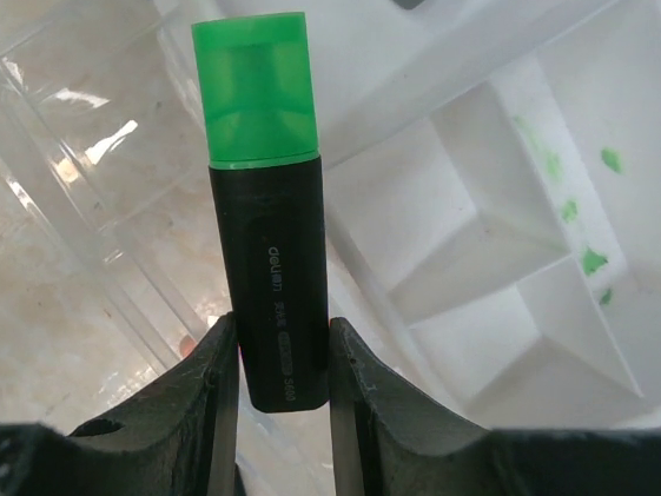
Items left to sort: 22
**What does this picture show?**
A black gripper is holding a black highlighter pen with a green cap above some plastic trays.

**Measure the straight-line distance from the green cap seen at x=262, y=147 to point x=523, y=245. Reply in plain English.**
About 113 millimeters, straight-line.

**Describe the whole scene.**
Two dark gripper fingers reach up from the bottom of the picture and hold a black marker with a green cap. Behind it are a clear plastic container on the left and a white tray with compartments on the right. The white tray has a few green marks on it.

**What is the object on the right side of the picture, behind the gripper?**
A white compartment tray.

**So which is further, point x=304, y=404 or the green cap seen at x=262, y=147? Reply in plain English.**
Point x=304, y=404, by depth.

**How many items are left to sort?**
There are 22 items left to sort.

